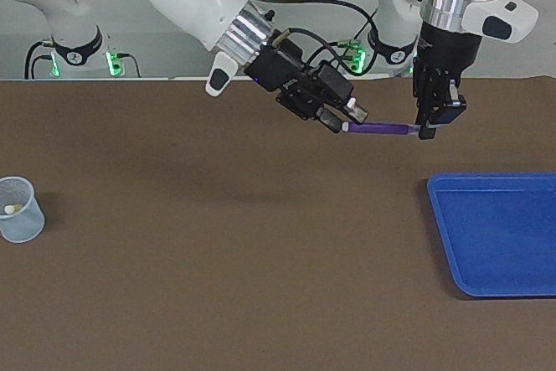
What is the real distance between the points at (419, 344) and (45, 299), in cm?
65.9
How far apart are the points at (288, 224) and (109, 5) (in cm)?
117.4
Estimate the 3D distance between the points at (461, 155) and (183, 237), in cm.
62.4
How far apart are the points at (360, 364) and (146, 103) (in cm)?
72.6
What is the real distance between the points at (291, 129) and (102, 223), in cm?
45.9
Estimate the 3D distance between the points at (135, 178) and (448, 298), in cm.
64.8
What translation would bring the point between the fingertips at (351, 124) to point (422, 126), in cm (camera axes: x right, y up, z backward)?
10.1, -0.4, 0.7
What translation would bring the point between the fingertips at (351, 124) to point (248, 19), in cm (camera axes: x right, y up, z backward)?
-15.1, 12.7, 8.2
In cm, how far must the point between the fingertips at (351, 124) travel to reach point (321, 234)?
31.7
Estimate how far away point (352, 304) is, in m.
0.920
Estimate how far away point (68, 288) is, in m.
0.927
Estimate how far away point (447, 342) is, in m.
0.882
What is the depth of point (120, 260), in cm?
96.3
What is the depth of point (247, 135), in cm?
114.3
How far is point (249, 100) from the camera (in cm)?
120.8
